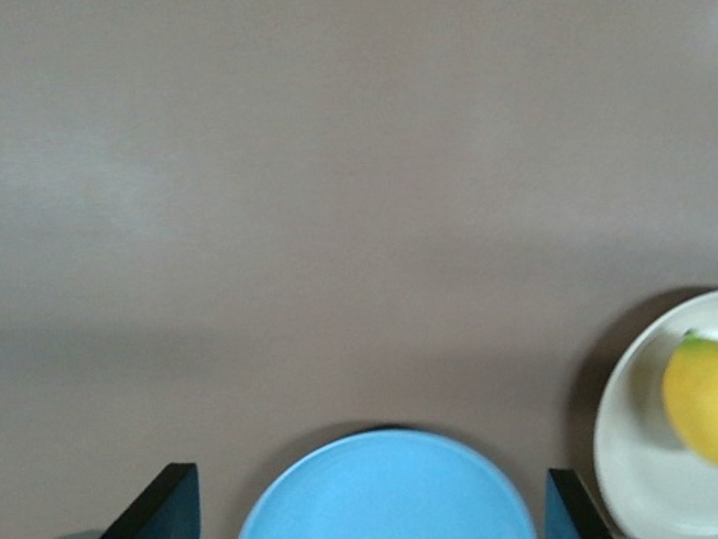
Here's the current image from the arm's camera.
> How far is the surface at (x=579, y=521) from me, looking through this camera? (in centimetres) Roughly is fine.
12 centimetres
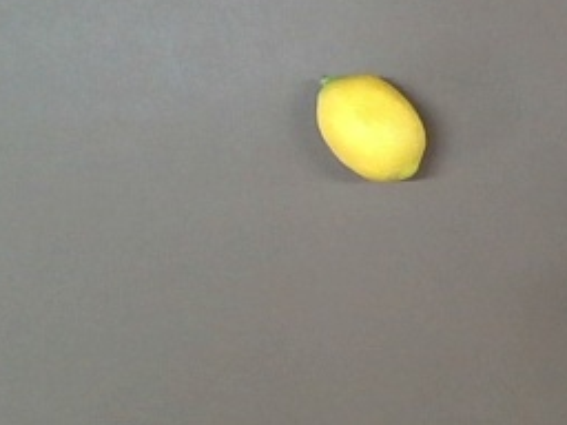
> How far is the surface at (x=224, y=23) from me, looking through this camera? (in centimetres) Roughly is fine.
65 centimetres
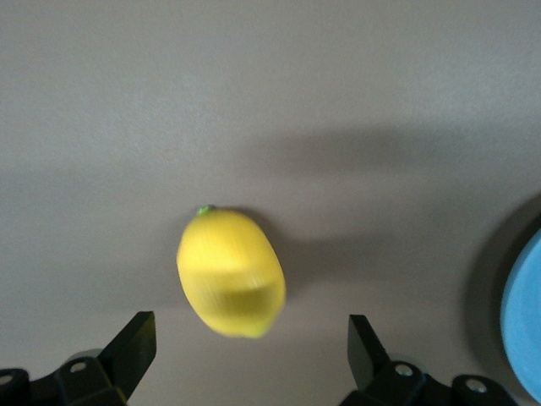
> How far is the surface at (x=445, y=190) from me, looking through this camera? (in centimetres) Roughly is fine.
24 centimetres
